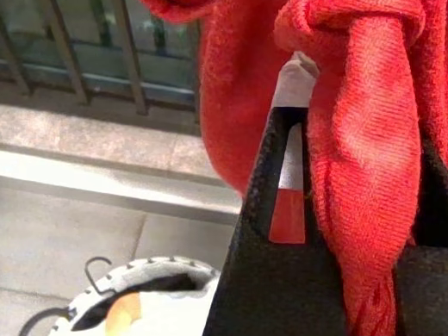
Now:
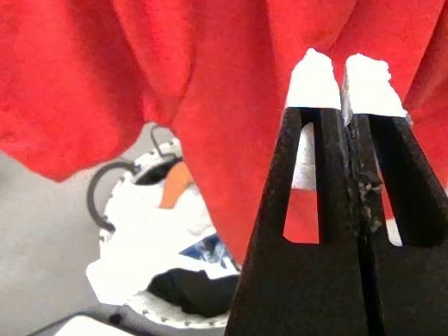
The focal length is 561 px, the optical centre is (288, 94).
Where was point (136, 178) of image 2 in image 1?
[72, 324]
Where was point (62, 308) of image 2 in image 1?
out of view
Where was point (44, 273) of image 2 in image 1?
out of view
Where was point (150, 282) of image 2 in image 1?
out of view
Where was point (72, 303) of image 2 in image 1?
out of view
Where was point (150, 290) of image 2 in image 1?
out of view
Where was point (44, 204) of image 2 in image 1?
out of view
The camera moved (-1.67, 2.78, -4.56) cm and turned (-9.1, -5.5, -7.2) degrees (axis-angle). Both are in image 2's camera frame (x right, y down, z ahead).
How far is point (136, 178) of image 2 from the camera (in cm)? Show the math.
Same point in image 1: (72, 324)
Lens distortion: small
Corrected for the turn = (72, 324) rotated by (9.1, 5.5, 7.2) degrees = (121, 197)
Disparity in y = 197 - 178 = 19 px
Pixels from centre = 197 - 94 = 103 px
Depth = (focal length · move down - pixels from centre · move ahead) / disparity = (561 · 2.78 - 103 · (-4.56)) / 19 = (1559.58 - (-469.68)) / 19 = 2029.26 / 19 = 106.8 cm
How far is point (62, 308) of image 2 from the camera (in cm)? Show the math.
Same point in image 1: out of view, so can't triangulate
Depth ≈ 122.2 cm
